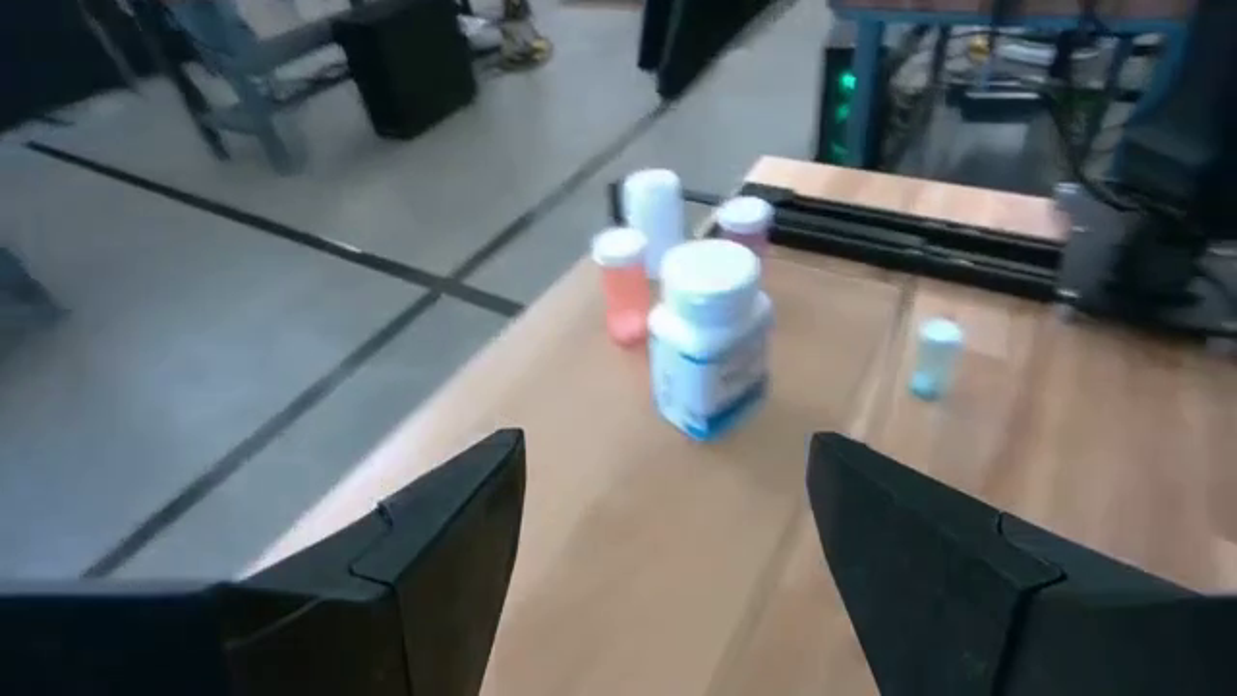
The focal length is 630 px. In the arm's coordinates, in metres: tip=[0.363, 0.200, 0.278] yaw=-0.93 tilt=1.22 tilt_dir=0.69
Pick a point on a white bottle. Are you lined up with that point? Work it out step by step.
White bottle: at (710, 319)
Spot straight below the gripper: below the image
Gap right in the image ≈ 0.016 m
Gap up in the image ≈ 0.132 m
Image right, in the arm's axes = (cos(yaw), sin(yaw)) = (cos(-0.93), sin(-0.93)) = (0.598, -0.802)
Image up, in the arm's axes = (-sin(yaw), cos(yaw)) = (0.802, 0.598)
Move = gap right × image right + gap up × image up = 0.016 × (0.598, -0.802) + 0.132 × (0.802, 0.598) = (0.115, 0.066) m
Goal = tip + move = (0.363, 0.200) + (0.115, 0.066) = (0.478, 0.266) m
Length of the move = √(0.115² + 0.066²) = 0.133 m
Lined up (within 0.02 m)? 0.133 ≥ 0.02, so no
